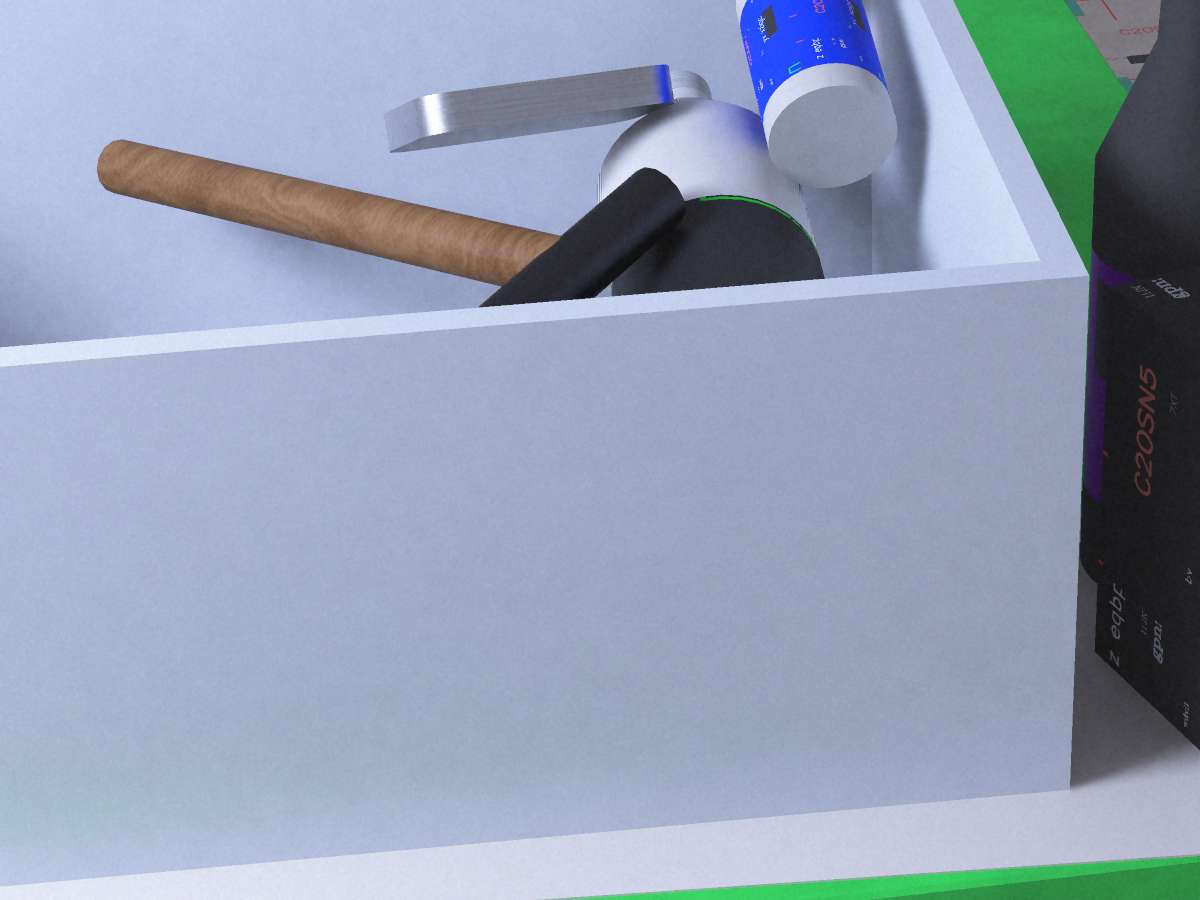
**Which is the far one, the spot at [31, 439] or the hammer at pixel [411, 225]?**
The hammer at pixel [411, 225] lies farther out.

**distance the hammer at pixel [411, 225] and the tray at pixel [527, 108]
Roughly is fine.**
Close to 3 in.

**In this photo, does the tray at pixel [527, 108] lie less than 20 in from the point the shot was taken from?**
nope

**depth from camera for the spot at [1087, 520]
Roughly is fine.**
Roughly 47 in.

